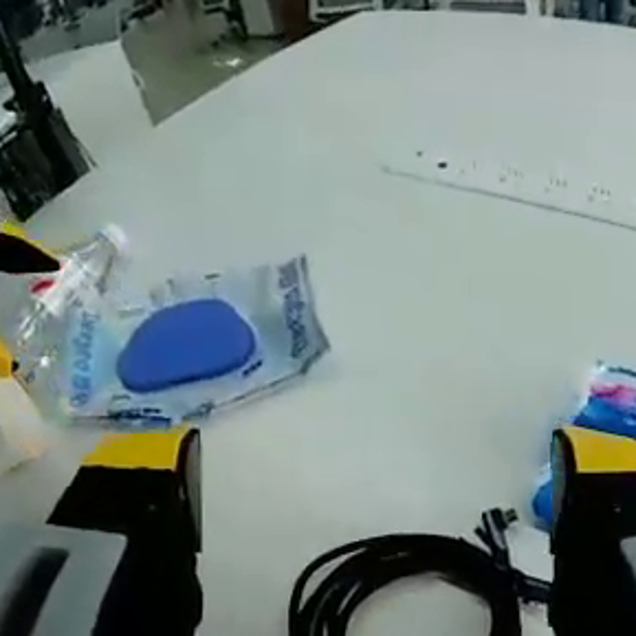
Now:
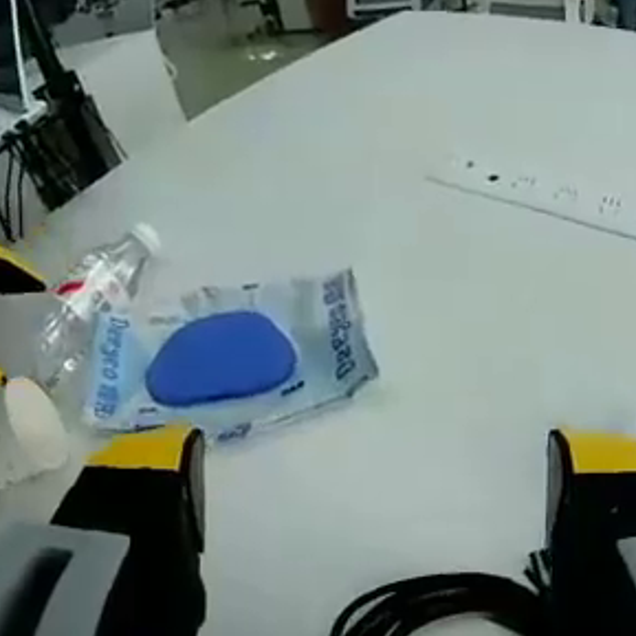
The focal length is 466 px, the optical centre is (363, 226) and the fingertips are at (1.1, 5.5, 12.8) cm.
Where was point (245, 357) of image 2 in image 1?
[208, 342]
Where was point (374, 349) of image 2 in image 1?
[325, 327]
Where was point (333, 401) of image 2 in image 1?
[289, 378]
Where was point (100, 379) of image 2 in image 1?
[73, 371]
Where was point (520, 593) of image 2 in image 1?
[473, 552]
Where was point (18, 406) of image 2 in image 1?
out of view
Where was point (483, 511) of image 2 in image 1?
[433, 477]
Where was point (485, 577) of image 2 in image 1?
[437, 538]
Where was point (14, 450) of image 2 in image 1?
out of view
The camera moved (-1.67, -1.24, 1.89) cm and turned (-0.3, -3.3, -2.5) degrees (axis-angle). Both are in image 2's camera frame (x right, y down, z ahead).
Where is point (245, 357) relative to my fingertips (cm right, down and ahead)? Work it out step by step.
In image 1: (208, 342)
Lens distortion: small
Without the rotation = (208, 342) rotated by (0.3, 3.3, 2.5) degrees = (233, 331)
Parallax in y = 331 - 357 = -26 px
Pixels from centre = 331 - 226 = 105 px
Depth = (focal length * move down - pixels from centre * move ahead) / parallax = (466 * (-1.24) - 105 * 1.89) / (-26) = (-577.84 - 198.45) / (-26) = -776.29 / (-26) = 29.9 cm
Right of the camera ~ -8.0 cm
Down from the camera ~ 8.8 cm
From the fingertips = (right, down, depth) - fingertips = (-8.0, 8.8, 29.9) - (1.1, 5.5, 12.8) = (-9.1, 3.3, 17.1) cm
Between the fingers? no
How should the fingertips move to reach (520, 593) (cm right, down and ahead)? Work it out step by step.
In image 1: (473, 552)
Lens distortion: too large to triangulate
Estimated depth ~ 15.1 cm
Right of the camera ~ 7.0 cm
Down from the camera ~ 16.4 cm
From the fingertips = (right, down, depth) - fingertips = (7.0, 16.4, 15.1) - (1.1, 5.5, 12.8) = (5.9, 10.9, 2.3) cm
Between the fingers? no
